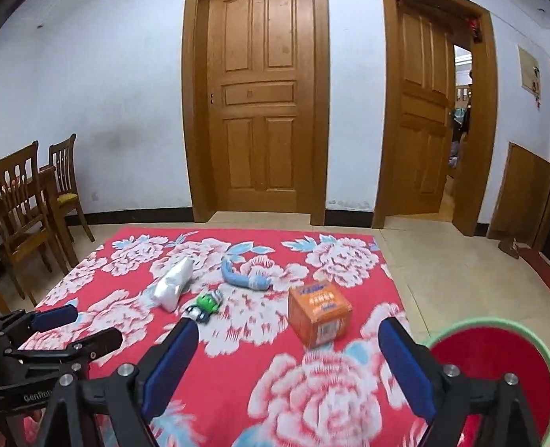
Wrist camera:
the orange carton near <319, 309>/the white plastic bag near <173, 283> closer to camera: orange carton
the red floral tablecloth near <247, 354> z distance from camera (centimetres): 20.3
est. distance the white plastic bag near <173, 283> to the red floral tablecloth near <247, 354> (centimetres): 12.8
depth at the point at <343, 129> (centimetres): 140.6
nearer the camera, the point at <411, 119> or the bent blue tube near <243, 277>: bent blue tube near <243, 277>
